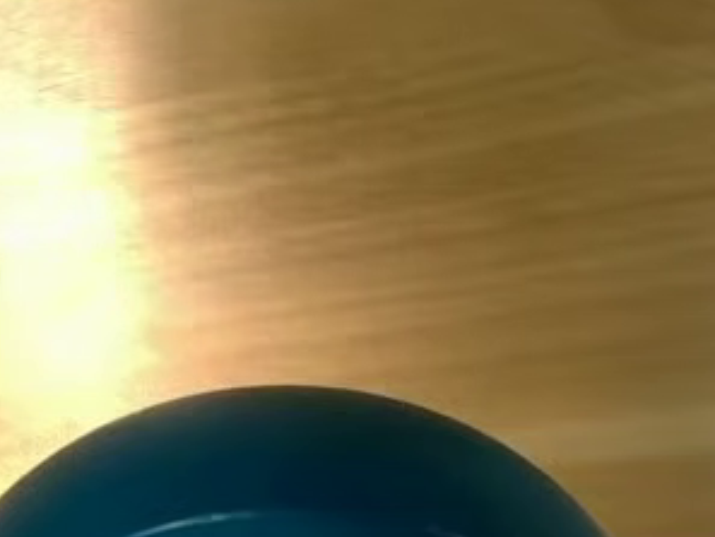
> whats closer to the camera point <612, 376> or point <109, 56>
point <109, 56>
> I'd like the distance from the camera to point <682, 181>. Measure in centimeters. A rough figure will do. Leave out the unit.
19
> what is distance of point <400, 232> to the camera
Measure in centimeters. A rough figure will do. Leave out the unit.
18
> Could you tell me how far apart point <682, 181> and point <400, 232> really are in centimeters? A rough figure will do. Leave out the unit.
5
> What's the depth to point <176, 302> in centimeters? A rough figure will do. Leave out the unit.
18
> What depth does the camera see point <526, 381> at in centimeters? A rough figure will do. Leave out the unit.
20
